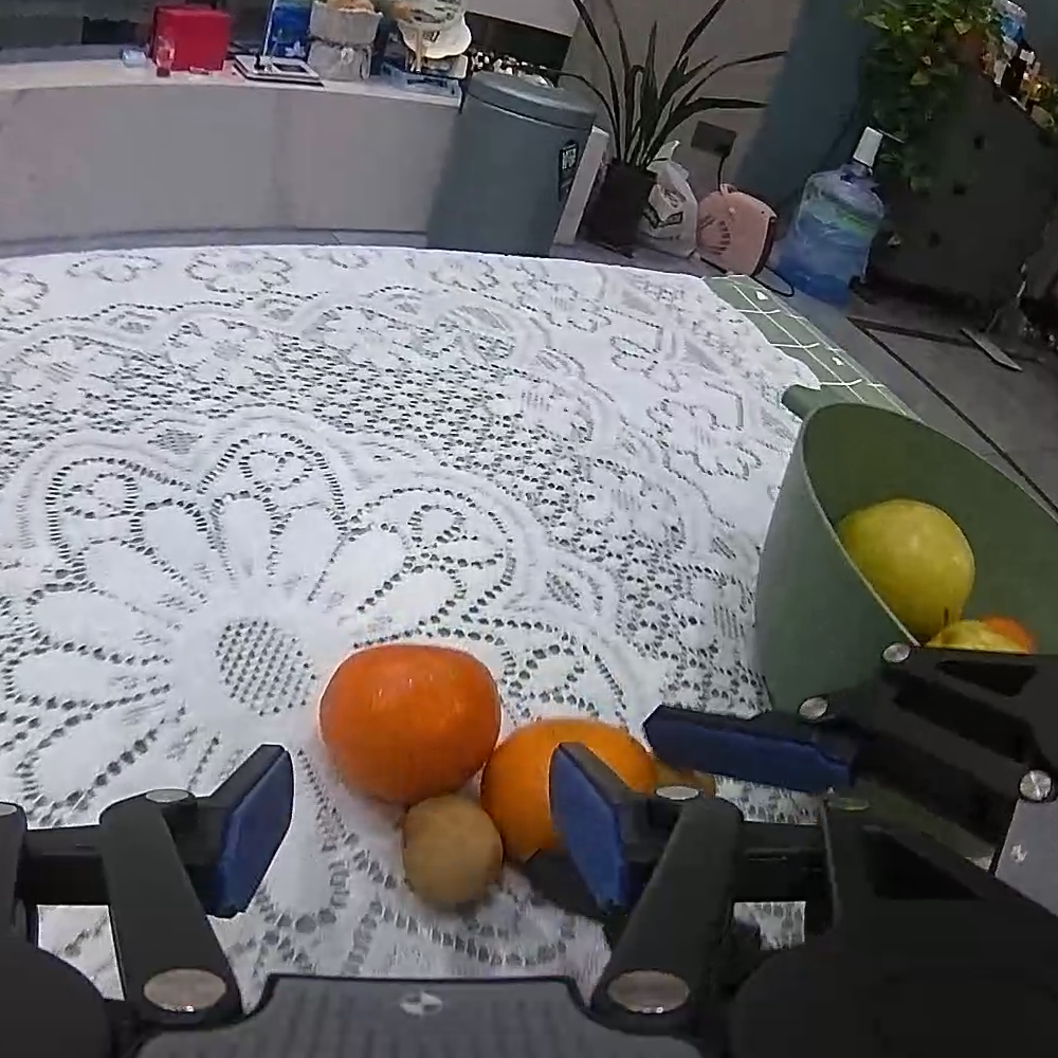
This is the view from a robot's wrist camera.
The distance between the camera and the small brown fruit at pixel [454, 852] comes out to 18 cm.
